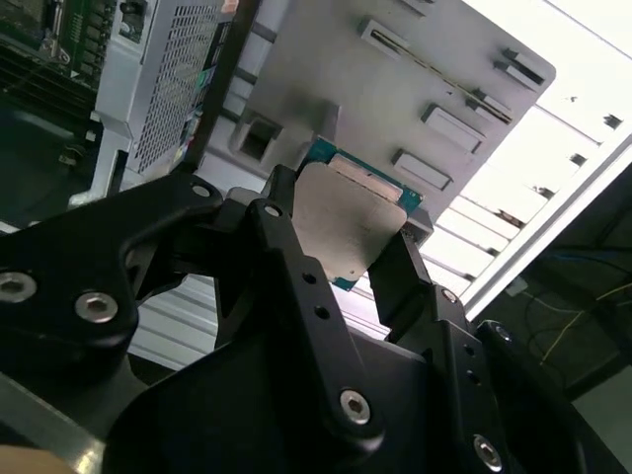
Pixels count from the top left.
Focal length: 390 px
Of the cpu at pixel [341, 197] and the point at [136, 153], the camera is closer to the cpu at pixel [341, 197].
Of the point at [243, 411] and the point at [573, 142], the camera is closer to the point at [243, 411].
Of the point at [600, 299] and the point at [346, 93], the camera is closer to the point at [346, 93].
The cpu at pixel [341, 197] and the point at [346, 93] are 22.8 cm apart.
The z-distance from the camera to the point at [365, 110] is 34.8 cm.
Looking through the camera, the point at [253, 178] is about 39.6 cm away.
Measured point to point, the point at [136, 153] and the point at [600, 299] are 163.8 cm apart.
